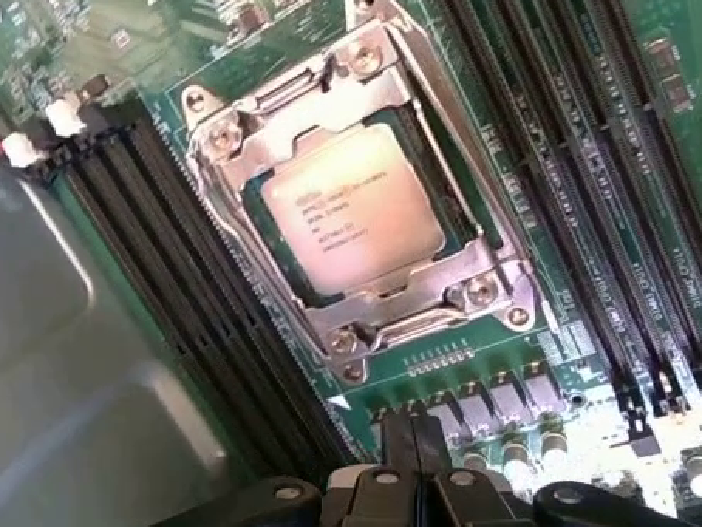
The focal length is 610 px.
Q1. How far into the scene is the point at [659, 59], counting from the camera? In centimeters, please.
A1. 14.0 centimeters.

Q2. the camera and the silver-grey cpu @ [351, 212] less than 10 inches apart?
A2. Yes.

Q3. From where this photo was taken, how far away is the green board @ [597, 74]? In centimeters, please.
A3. 14.3 centimeters.

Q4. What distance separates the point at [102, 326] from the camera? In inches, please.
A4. 8.0 inches.

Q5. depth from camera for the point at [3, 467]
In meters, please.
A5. 0.158 meters.

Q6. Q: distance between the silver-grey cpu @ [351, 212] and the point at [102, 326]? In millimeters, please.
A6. 96 millimeters.

